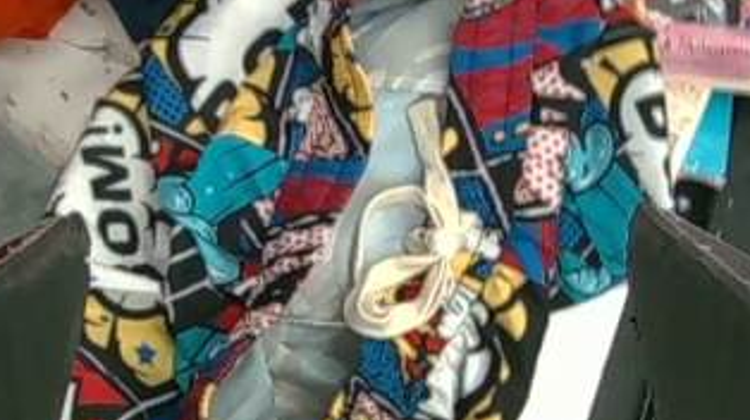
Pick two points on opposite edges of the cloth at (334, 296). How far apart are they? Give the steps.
True size ≈ 24.4 cm
Edge pixels: (84, 136), (517, 414)
Size in the image = sqrt((517 - 84)^2 + (414 - 136)^2) = 515 px
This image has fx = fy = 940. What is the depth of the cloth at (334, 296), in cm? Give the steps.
Distance = focal length * true size / size in the image = 940 * 24.4 / 515 = 44.5 cm
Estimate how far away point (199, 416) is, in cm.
35.6
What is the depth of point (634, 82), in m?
0.476
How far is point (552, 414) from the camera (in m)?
0.446
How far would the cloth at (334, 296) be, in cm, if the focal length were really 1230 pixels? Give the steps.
Distance = focal length * true size / size in the image = 1230 * 24.4 / 515 = 58.3 cm
